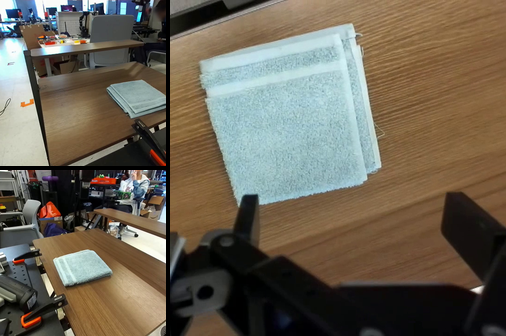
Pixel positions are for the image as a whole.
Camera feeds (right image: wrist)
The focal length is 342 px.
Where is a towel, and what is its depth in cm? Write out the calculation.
Position in the image: (287, 126)
Endpoints: (274, 41), (311, 194)
Size in the image = √((311 - 274)² + (194 - 41)²) = 157 px
Physical size ≈ 17.0 cm
Distance = focal length · physical size / size in the image = 342 · 17.0 / 157 = 37.0 cm
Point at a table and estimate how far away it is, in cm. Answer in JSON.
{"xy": [473, 121], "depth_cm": 40.7}
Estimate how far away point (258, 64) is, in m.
0.353
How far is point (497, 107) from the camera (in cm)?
40.4
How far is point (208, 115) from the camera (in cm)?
38.5
